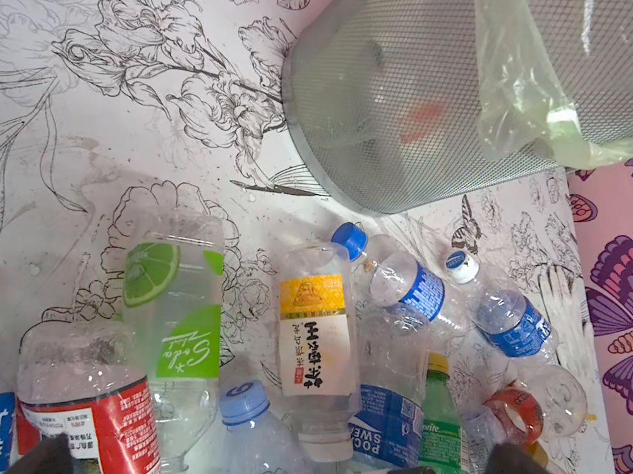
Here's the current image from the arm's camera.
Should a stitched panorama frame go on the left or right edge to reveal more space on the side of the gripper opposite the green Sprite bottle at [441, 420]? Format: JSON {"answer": "left"}
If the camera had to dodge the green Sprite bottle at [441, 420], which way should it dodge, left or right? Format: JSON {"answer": "left"}
